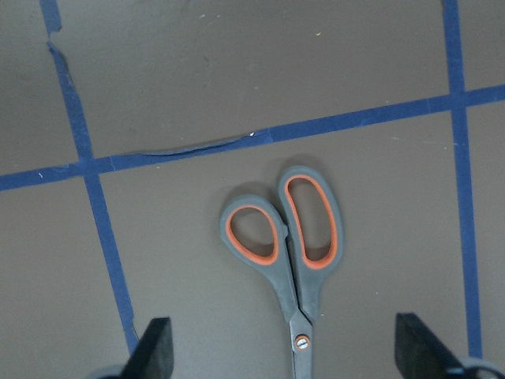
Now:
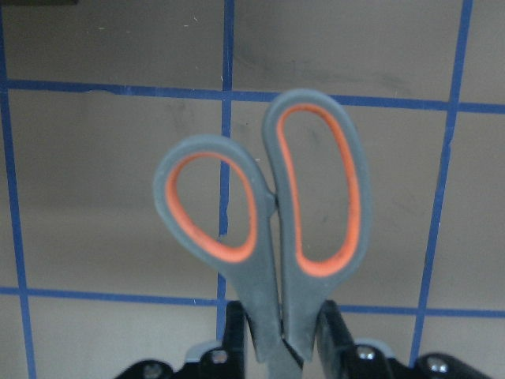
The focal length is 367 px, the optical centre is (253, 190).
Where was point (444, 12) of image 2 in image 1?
out of view
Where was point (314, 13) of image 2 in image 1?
out of view
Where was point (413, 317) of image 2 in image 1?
[446, 117]
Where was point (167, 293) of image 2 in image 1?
out of view
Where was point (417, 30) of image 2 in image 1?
out of view
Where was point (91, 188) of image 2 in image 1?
out of view
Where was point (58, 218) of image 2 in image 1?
out of view
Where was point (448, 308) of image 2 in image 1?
out of view
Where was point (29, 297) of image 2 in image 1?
out of view
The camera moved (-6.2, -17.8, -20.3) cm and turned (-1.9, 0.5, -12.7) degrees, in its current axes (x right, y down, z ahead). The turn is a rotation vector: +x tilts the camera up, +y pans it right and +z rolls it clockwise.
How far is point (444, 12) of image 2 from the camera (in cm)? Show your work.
Same point in image 1: out of view, so can't triangulate
Estimated depth ≈ 36.5 cm
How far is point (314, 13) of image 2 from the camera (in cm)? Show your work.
Same point in image 1: out of view, so can't triangulate
Estimated depth ≈ 36.7 cm
